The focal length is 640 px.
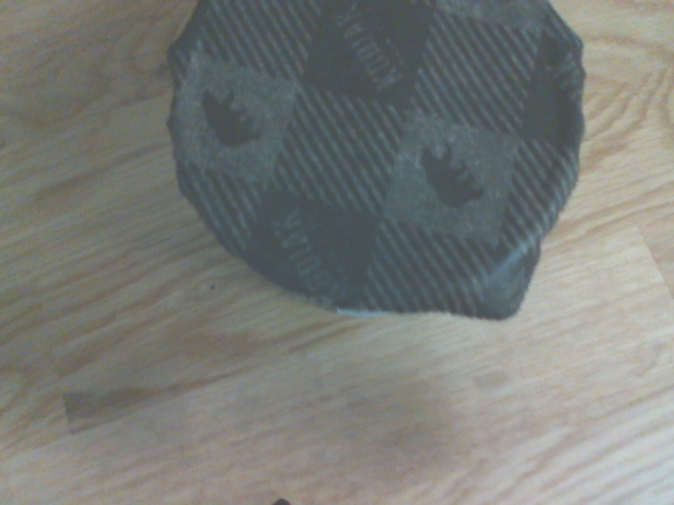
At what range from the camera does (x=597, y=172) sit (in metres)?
0.230

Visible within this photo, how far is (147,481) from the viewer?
206 mm

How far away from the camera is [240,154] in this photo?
0.154 metres

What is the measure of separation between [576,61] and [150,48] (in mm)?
157

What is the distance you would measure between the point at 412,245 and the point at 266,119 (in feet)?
0.153

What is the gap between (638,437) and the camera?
21.0 centimetres

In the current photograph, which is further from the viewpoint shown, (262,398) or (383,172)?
(262,398)

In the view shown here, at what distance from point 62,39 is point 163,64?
40 mm

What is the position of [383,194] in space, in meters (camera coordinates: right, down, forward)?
(0.011, -0.013, 0.152)

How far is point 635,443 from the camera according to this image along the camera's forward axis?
21.0cm

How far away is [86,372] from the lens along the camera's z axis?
21.5 cm

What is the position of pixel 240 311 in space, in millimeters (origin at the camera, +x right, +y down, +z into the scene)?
(-34, 23, 220)

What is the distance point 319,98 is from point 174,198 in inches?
3.68

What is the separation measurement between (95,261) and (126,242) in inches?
0.49

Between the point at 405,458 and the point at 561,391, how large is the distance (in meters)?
0.056

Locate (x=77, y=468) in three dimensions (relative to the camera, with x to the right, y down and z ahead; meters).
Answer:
(-0.084, 0.071, 0.207)

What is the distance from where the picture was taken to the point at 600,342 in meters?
0.218

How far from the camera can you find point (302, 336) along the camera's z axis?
0.717 ft

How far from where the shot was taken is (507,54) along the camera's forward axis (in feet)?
0.526

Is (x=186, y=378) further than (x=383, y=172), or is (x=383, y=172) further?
(x=186, y=378)

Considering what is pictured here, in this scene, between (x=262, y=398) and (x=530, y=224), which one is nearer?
(x=530, y=224)
